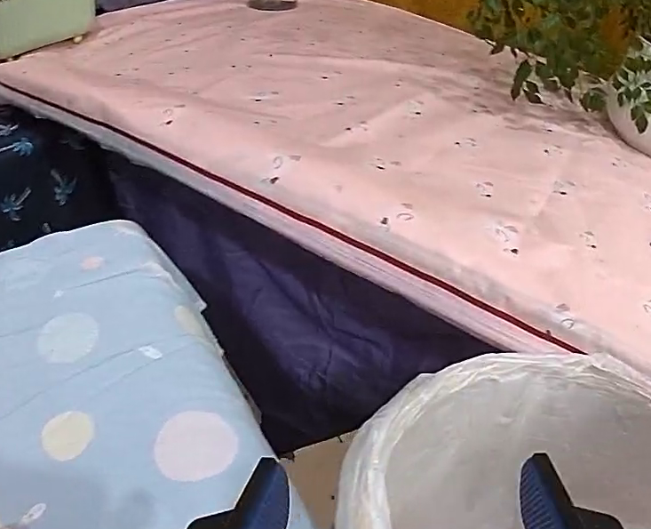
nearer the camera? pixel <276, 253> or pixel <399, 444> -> pixel <399, 444>
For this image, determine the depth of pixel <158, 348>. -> 339 mm
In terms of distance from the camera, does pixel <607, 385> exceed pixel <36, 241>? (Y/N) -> N
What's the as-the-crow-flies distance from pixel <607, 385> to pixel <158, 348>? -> 293 mm
